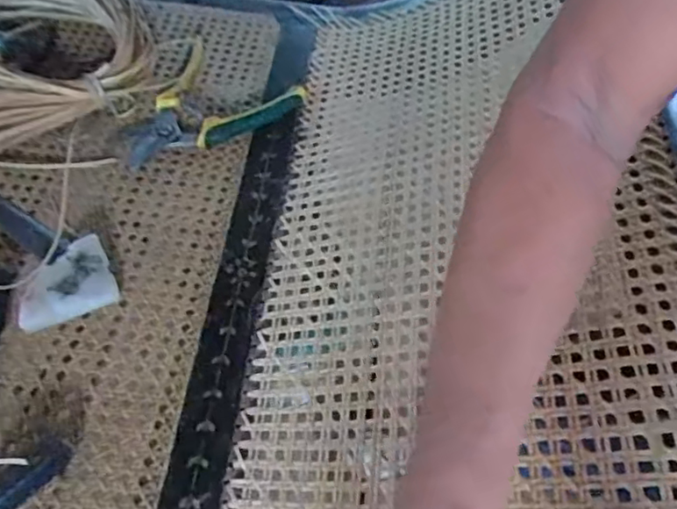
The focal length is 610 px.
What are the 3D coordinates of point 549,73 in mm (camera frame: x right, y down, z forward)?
(109, -94, 314)

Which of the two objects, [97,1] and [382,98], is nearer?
[382,98]

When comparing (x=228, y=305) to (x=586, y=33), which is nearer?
(x=586, y=33)

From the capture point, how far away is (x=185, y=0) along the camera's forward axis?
0.695 metres

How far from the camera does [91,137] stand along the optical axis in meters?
0.566

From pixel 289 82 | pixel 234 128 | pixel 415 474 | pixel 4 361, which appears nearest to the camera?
pixel 415 474

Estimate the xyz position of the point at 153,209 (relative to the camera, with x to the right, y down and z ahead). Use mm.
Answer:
(-161, -39, 528)

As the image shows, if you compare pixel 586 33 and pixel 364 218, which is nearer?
pixel 586 33

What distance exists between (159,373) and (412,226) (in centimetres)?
21.8

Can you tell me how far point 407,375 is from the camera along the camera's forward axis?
39.6cm

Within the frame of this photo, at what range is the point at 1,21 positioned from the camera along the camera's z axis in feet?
2.100

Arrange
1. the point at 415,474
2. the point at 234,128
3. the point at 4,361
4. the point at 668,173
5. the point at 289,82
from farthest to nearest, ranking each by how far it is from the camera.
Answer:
the point at 289,82 > the point at 234,128 > the point at 4,361 > the point at 668,173 > the point at 415,474

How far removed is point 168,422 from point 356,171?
0.824 feet

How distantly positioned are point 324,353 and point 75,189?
0.887 feet

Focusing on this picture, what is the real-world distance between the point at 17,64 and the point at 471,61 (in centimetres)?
45.0

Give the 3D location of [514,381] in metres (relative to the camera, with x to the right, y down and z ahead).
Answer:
(0.083, 0.060, 0.286)

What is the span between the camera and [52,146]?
1.826ft

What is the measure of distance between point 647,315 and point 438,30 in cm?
37.0

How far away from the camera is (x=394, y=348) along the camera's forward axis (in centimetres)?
41.1

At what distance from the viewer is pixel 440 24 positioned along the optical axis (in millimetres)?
609

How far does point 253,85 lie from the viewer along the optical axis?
2.044 feet

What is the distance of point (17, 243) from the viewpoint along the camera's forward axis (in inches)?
19.51

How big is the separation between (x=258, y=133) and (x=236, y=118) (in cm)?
2.4
